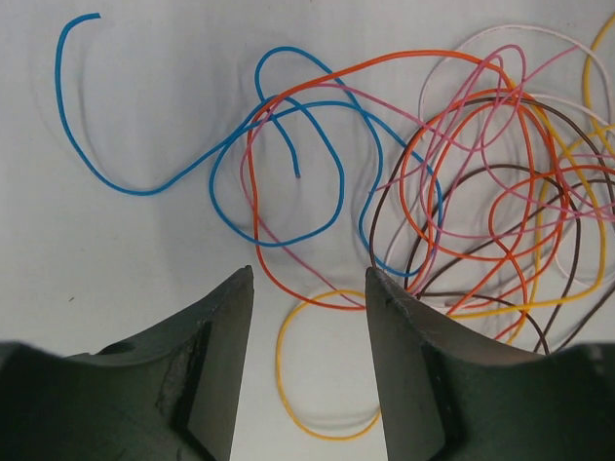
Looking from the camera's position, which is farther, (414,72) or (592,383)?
(414,72)

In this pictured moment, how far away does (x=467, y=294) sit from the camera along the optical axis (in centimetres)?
20.6

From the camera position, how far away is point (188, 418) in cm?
7.4

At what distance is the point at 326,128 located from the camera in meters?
0.19

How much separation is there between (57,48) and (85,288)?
0.360 feet

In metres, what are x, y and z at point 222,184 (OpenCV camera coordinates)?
(-0.041, -0.022, 0.185)

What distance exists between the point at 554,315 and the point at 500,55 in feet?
0.48

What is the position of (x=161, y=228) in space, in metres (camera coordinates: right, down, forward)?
(-0.071, -0.001, 0.185)

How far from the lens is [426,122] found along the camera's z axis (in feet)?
0.63

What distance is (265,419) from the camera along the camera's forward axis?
20.6cm

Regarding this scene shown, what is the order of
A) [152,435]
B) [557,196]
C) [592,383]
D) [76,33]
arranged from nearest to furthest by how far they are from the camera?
[592,383]
[152,435]
[76,33]
[557,196]

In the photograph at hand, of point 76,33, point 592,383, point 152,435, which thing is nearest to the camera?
point 592,383

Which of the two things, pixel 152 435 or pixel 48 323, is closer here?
pixel 152 435

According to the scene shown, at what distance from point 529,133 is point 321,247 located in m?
0.12

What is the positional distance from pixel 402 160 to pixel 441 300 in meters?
0.08

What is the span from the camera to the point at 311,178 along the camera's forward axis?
0.620 feet

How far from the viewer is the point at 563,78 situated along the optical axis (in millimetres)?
195

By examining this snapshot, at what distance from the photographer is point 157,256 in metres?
0.19

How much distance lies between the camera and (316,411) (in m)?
0.21

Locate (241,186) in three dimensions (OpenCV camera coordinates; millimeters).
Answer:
(-32, -21, 186)

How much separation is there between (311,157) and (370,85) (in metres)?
0.04

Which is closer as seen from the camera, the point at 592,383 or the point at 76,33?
the point at 592,383

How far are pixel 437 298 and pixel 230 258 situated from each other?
112 mm
